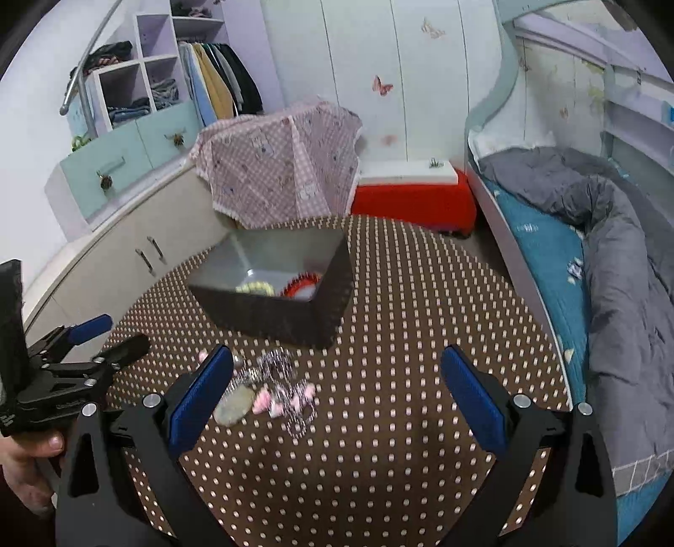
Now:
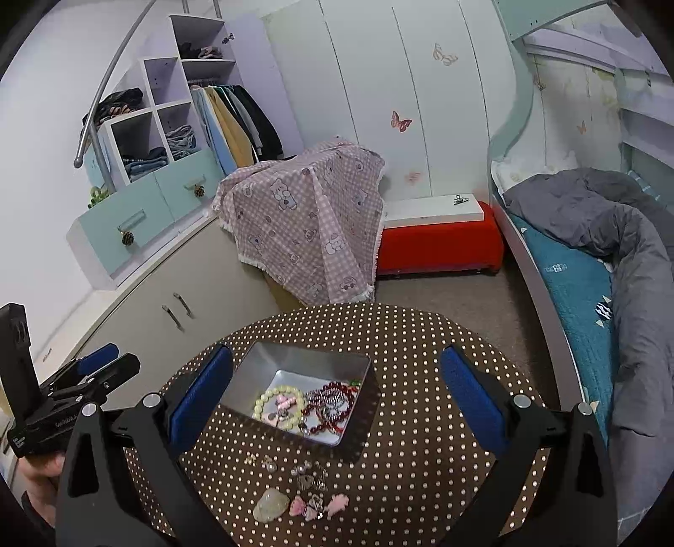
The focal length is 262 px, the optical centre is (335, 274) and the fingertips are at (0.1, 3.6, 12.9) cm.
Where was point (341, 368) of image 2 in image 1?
[313, 254]
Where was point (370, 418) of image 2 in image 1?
[343, 303]
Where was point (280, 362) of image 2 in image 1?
[253, 258]
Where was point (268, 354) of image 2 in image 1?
[243, 248]
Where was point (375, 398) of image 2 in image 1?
[348, 285]
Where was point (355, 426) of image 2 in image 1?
[328, 310]
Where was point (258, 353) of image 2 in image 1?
[233, 249]
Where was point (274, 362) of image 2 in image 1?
[248, 260]
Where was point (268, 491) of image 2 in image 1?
[232, 385]
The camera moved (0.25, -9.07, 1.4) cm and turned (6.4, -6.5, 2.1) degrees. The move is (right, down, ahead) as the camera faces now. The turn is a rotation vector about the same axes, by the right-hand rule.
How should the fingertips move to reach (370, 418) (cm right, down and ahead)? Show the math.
Same point in image 1: (343, 303)
Lens distortion: too large to triangulate
Depth by eye ≈ 23.1 cm
Right of the camera ≈ 3.5 cm
Down from the camera ≈ 14.4 cm
Offset = (right, down, depth) − fingertips = (3.5, 14.4, 23.1) − (0.1, 3.6, 12.9) = (3.4, 10.8, 10.2) cm
Between the fingers? no
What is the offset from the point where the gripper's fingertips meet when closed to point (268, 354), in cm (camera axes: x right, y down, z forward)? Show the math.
Same point in image 1: (243, 248)
Lens distortion: too large to triangulate
Depth by eye ≈ 29.9 cm
Right of the camera ≈ -8.1 cm
Down from the camera ≈ 9.6 cm
Offset = (right, down, depth) − fingertips = (-8.1, 9.6, 29.9) − (0.1, 3.6, 12.9) = (-8.2, 6.0, 17.0) cm
Between the fingers? no
